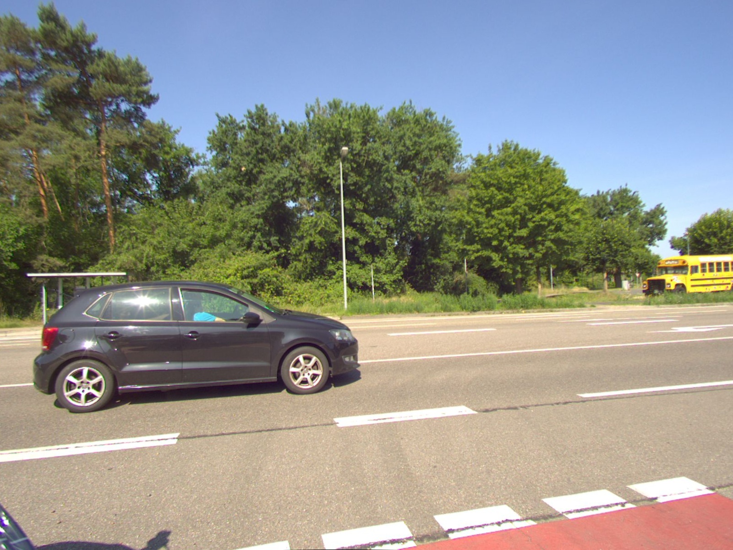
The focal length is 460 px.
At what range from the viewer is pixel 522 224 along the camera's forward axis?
1075 inches

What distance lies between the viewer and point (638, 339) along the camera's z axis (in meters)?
9.91

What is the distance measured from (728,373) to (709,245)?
36643 millimetres

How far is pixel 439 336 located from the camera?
35.7 ft

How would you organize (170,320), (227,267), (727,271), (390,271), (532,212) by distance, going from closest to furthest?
(170,320) → (227,267) → (532,212) → (390,271) → (727,271)

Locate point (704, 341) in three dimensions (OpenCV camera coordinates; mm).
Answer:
(6875, 1311, 9663)

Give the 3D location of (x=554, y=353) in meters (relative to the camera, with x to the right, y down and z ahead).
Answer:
(3.32, 1.35, 8.29)

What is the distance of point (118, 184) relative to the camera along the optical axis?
1323 inches

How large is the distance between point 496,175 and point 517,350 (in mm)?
20198

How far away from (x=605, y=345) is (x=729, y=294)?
83.5 feet

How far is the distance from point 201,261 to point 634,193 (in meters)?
70.6

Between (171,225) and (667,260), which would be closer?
(171,225)

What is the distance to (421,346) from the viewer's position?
9.36m

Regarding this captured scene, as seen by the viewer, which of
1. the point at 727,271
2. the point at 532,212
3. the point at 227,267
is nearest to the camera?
the point at 227,267

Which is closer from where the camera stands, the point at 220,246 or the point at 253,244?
the point at 220,246

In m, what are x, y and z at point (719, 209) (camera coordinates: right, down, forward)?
(26.61, -4.81, 35.92)

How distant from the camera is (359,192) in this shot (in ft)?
106

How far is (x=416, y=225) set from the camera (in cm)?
3285

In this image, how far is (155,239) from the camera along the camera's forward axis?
2612 centimetres

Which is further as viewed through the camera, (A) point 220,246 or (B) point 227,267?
(A) point 220,246

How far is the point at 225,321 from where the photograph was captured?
5.38 meters

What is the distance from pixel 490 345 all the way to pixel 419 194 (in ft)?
83.8

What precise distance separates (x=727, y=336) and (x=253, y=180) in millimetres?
29144
